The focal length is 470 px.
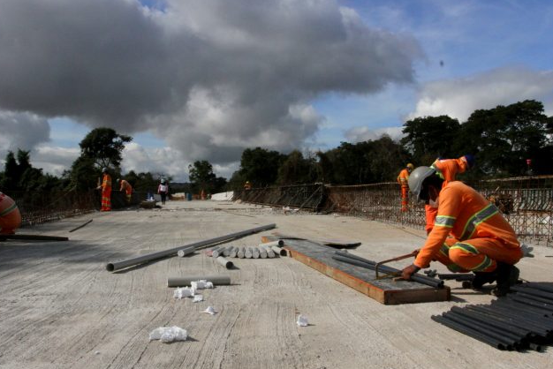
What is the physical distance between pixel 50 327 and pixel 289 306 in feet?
7.32

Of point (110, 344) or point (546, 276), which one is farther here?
point (546, 276)

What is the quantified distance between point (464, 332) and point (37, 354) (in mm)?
3281

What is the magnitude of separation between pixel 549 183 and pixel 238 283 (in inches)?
388

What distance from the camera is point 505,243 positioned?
490 cm

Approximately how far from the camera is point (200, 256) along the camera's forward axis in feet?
26.4

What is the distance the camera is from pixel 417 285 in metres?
4.94

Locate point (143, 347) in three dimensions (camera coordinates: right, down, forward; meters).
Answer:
(-1.02, 1.25, 3.58)

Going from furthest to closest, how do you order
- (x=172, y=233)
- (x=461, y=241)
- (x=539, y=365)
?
(x=172, y=233) → (x=461, y=241) → (x=539, y=365)

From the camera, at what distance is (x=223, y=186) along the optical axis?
75378mm

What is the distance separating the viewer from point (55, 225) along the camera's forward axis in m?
14.1

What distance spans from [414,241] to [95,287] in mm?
6787

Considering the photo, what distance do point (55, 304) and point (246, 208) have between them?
2095 centimetres

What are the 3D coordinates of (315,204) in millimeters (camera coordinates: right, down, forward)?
(1710, 874, 20718)

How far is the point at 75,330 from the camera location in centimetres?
397

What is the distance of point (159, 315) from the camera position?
4.42 metres

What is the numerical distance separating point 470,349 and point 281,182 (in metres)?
39.1

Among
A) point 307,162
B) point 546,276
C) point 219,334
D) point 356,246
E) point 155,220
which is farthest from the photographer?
point 307,162

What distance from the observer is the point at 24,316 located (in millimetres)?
4364

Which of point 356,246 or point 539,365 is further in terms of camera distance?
point 356,246

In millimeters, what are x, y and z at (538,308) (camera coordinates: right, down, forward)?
(2258, 1072, 4176)

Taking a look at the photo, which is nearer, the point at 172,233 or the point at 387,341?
the point at 387,341

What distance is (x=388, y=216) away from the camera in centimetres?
1501
